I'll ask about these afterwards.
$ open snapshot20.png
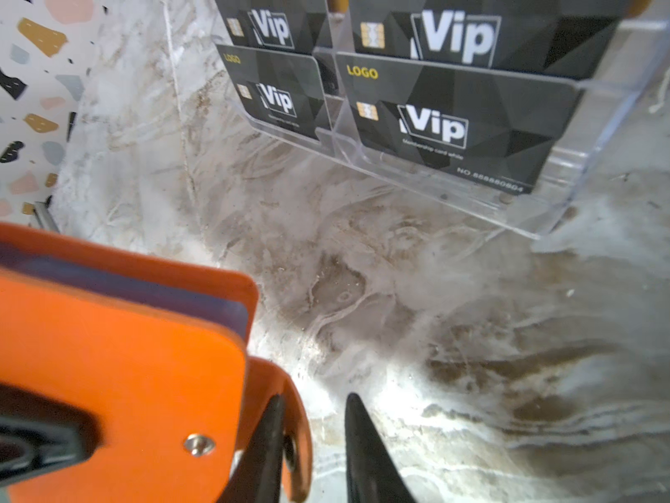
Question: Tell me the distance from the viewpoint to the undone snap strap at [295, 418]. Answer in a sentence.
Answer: The estimated depth of the undone snap strap at [295, 418] from the camera is 9.9 cm.

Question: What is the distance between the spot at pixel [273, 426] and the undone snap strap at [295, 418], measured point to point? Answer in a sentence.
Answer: A straight line from the spot at pixel [273, 426] to the undone snap strap at [295, 418] would be 2.5 cm long.

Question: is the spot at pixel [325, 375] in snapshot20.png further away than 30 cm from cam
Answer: No.

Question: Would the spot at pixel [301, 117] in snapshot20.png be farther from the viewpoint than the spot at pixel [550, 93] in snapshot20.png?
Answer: Yes.

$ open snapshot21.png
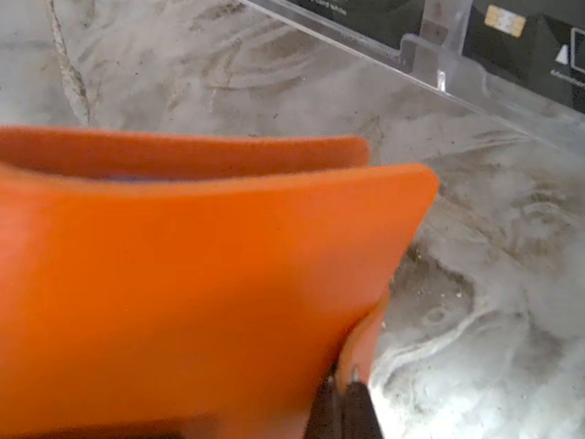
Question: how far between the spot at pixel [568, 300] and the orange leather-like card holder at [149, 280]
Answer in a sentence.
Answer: The Euclidean distance from the spot at pixel [568, 300] to the orange leather-like card holder at [149, 280] measures 13.4 cm.

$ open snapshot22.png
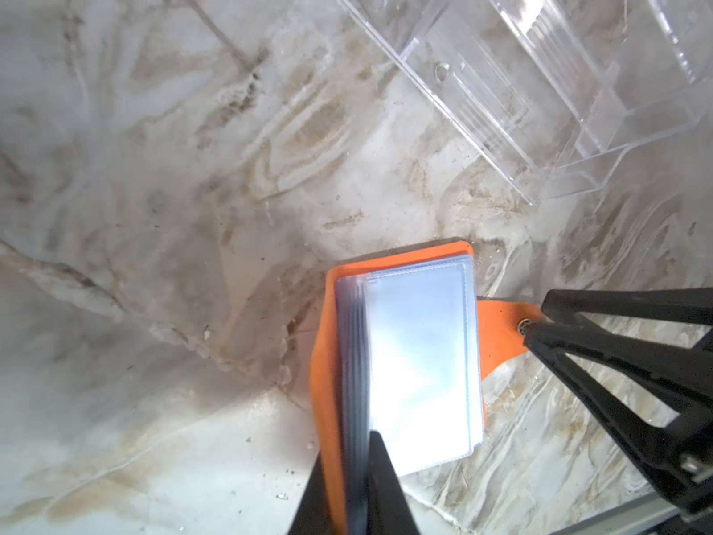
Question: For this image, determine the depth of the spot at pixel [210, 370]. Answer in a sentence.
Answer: From the viewpoint of this photo, the spot at pixel [210, 370] is 11.9 cm away.

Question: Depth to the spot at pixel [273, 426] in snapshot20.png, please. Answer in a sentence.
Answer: The photo places the spot at pixel [273, 426] in snapshot20.png at a depth of 7.7 cm.

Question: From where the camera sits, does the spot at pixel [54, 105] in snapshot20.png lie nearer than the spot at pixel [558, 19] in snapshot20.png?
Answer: No.

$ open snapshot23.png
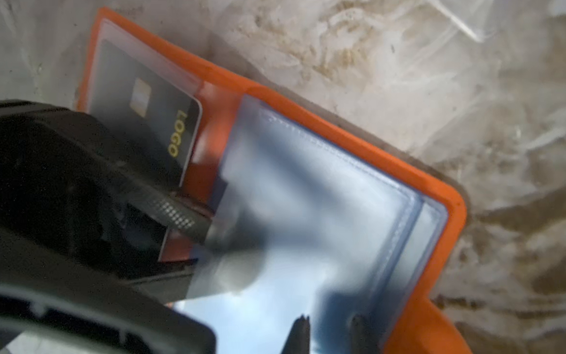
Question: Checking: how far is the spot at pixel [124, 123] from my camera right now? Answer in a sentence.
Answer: The distance between the camera and the spot at pixel [124, 123] comes out to 12.0 cm.

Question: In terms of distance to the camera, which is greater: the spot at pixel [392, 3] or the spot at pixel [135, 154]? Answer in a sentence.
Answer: Comparing the spot at pixel [135, 154] and the spot at pixel [392, 3], the more distant object is the spot at pixel [135, 154].

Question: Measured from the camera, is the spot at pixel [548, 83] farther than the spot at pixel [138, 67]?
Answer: No.

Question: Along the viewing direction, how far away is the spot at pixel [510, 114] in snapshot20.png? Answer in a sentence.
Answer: The camera is separated from the spot at pixel [510, 114] in snapshot20.png by 9.7 cm.

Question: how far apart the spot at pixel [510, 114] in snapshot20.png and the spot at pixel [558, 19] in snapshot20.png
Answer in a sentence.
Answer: Going straight from the spot at pixel [510, 114] in snapshot20.png to the spot at pixel [558, 19] in snapshot20.png covers 2.3 cm.

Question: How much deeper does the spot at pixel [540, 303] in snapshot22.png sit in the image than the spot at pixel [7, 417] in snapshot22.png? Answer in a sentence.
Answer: The camera's distance to the spot at pixel [540, 303] in snapshot22.png is greater than its distance to the spot at pixel [7, 417] in snapshot22.png by 7.8 cm.

